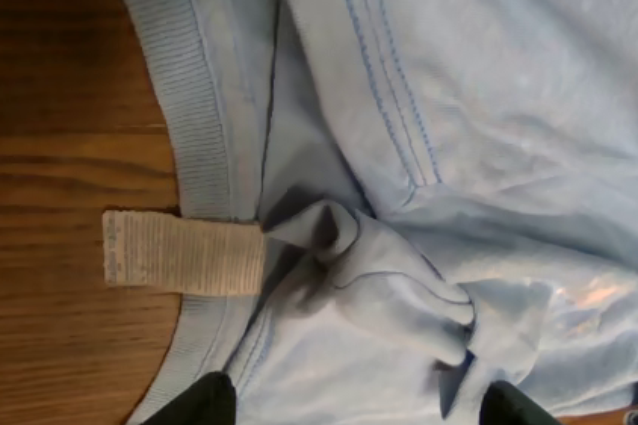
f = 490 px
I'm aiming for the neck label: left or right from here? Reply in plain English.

To bring the tool in line with the neck label, nudge it left.

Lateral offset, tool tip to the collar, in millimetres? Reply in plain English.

Centering the tool tip on the collar calls for a sideways translation of 43 millimeters to the left.

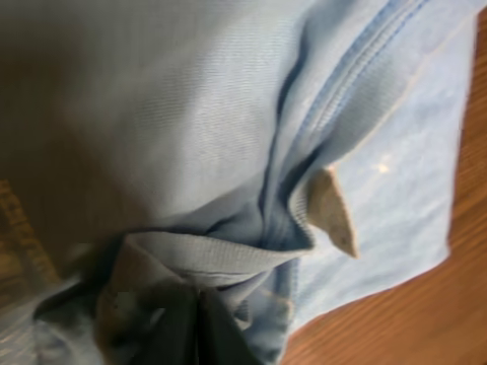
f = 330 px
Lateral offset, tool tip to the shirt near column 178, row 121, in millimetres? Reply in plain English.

Centering the tool tip on the shirt near column 178, row 121 calls for a sideways translation of 5 millimeters to the left.

